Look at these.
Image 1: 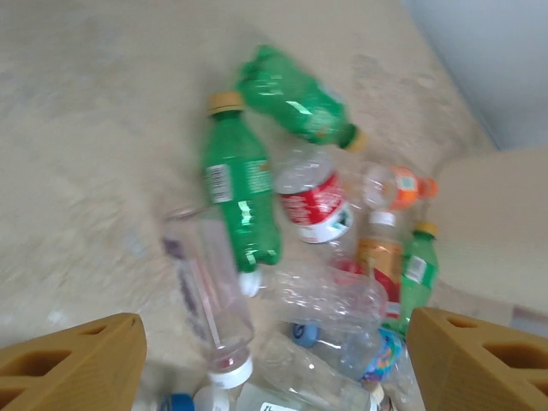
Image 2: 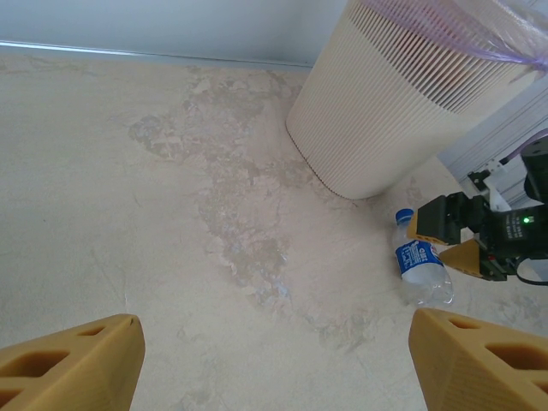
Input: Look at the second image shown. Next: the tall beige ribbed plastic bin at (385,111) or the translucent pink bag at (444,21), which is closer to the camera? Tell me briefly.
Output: It's the translucent pink bag.
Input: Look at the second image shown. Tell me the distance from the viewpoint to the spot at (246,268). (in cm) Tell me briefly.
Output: Roughly 38.0 centimetres.
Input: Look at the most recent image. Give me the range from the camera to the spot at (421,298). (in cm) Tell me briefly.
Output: Maybe 45.0 centimetres.
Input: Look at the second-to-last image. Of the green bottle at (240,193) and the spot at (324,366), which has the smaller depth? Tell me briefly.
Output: I'd say the green bottle at (240,193).
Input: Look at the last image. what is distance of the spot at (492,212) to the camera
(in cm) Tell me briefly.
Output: Looks like 40.0 centimetres.
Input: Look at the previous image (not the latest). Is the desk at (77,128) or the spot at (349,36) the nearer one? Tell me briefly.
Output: Looks like the desk at (77,128).
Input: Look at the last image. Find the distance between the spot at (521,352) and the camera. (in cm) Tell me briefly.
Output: It's 6.9 centimetres away.
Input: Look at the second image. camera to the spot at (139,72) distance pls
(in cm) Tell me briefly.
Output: I'd say 49.1 centimetres.
